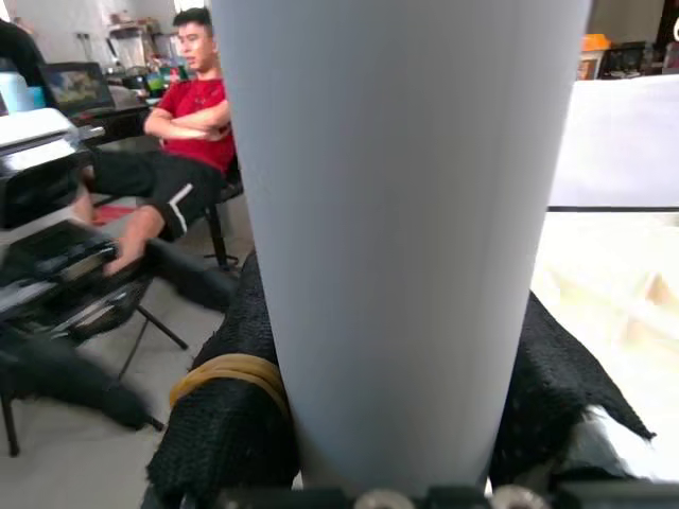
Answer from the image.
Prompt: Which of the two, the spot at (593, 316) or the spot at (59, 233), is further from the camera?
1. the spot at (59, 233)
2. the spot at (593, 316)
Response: 2

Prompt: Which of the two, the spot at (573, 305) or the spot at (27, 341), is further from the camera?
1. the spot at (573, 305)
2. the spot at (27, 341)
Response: 1

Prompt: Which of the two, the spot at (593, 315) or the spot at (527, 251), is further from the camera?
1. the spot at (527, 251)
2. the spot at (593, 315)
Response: 2

